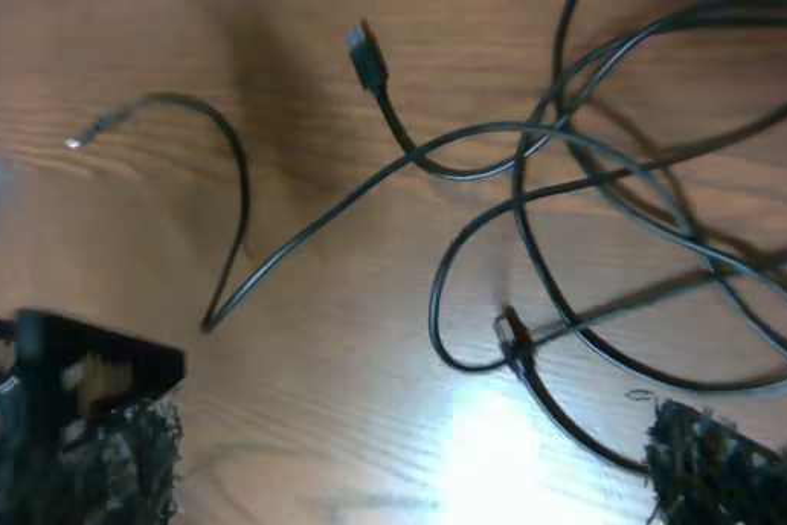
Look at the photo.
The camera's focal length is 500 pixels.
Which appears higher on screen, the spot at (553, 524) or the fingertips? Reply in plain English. In the photo, the fingertips appear higher than the spot at (553, 524).
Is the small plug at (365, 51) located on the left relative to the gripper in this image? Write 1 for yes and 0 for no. 1
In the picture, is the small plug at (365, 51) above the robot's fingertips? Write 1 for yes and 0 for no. 1.
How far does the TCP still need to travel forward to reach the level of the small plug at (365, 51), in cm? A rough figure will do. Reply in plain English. The gripper's remaining advance to be level with the small plug at (365, 51) is 26 cm.
